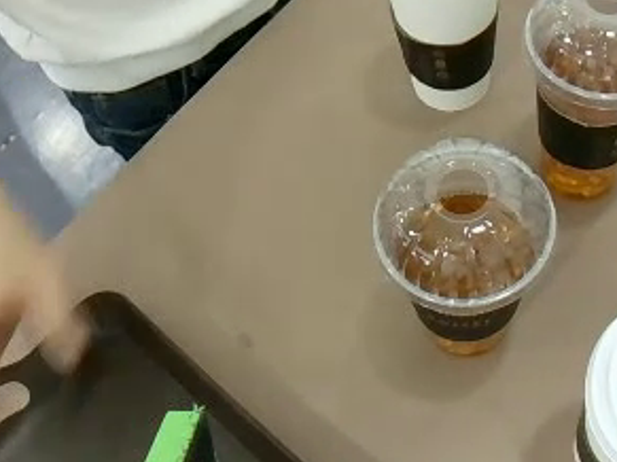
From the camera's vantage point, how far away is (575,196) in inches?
21.01

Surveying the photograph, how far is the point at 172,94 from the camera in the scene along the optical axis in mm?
772

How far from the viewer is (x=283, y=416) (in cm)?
51.1

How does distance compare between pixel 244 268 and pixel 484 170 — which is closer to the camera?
pixel 484 170

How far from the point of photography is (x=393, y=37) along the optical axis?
62.9 cm

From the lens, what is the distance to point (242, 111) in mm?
625

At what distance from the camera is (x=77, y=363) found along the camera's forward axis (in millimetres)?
521

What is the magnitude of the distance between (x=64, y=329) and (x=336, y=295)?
7.55 inches

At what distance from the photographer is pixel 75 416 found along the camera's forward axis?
21.08 inches

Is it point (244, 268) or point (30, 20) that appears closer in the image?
point (244, 268)

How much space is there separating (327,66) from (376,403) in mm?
283

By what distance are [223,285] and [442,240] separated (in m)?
0.22

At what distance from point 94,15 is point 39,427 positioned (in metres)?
0.35

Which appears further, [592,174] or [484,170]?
[592,174]

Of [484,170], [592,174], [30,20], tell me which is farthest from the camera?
[30,20]

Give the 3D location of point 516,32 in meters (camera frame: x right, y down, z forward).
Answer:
(0.174, -0.162, 0.608)

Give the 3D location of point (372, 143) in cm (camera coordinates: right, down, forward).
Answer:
(4.9, -6.8, 59.0)

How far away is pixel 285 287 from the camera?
551 millimetres

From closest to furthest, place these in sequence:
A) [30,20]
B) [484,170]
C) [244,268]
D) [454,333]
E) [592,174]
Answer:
[484,170] → [454,333] → [592,174] → [244,268] → [30,20]

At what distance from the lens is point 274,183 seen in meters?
0.59

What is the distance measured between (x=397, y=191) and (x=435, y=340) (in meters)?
0.15

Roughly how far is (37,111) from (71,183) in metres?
0.27

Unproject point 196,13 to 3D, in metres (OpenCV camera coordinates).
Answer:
(-0.101, -0.196, 0.669)
